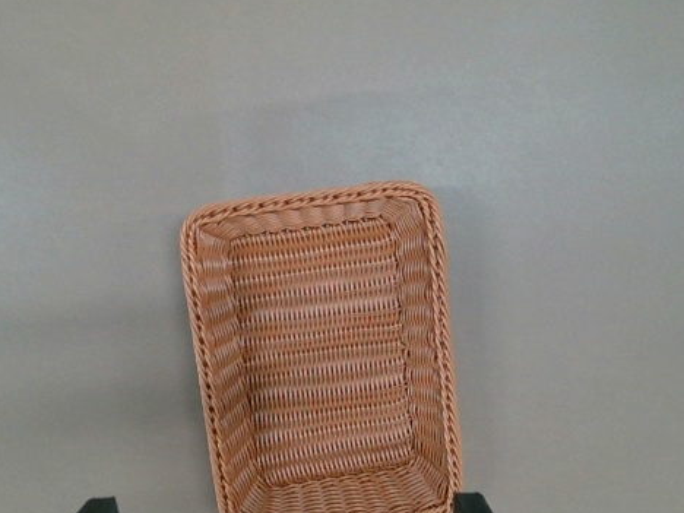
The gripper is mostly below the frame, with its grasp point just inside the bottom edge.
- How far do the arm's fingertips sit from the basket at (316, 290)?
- 0.426 meters.
